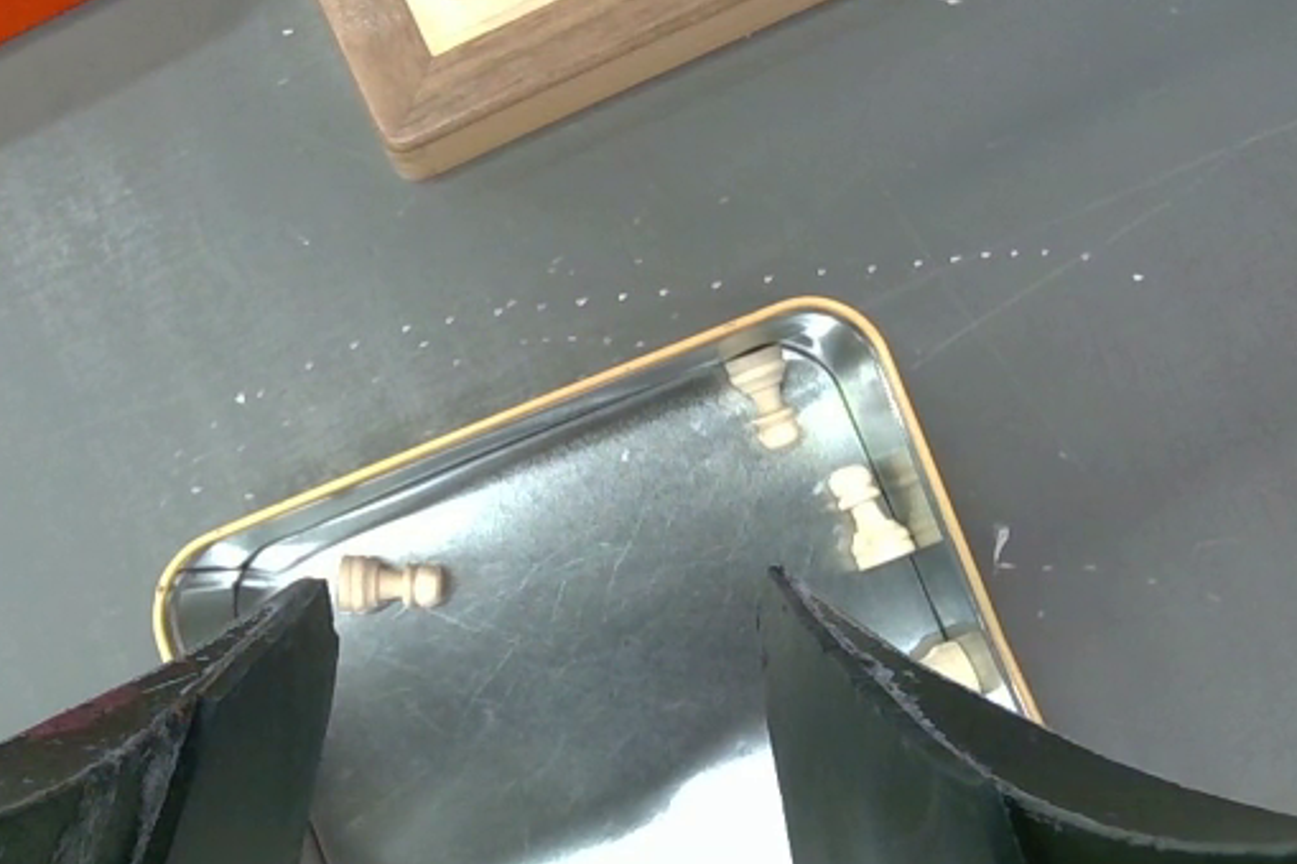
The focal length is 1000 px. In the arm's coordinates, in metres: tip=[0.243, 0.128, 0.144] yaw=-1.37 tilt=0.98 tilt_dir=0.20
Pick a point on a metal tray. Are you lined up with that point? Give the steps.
Metal tray: pixel (549, 783)
Going straight down, the gripper lands at: (555, 591)
Offset right in the image ≈ -0.002 m
Offset up in the image ≈ -0.053 m
Image right, in the arm's axes = (cos(yaw), sin(yaw)) = (cos(-1.37), sin(-1.37)) = (0.199, -0.980)
Image up, in the arm's axes = (-sin(yaw), cos(yaw)) = (0.980, 0.199)
Move = offset right * image right + offset up * image up = -0.002 * (0.199, -0.980) + (-0.053) * (0.980, 0.199) = (-0.052, -0.009) m
New position = tip + move = (0.243, 0.128) + (-0.052, -0.009) = (0.191, 0.119) m
Length of the move = sqrt((-0.052)^2 + (-0.009)^2) = 0.053 m
Lined up (within 0.02 m)? 0.053 >= 0.02, so no
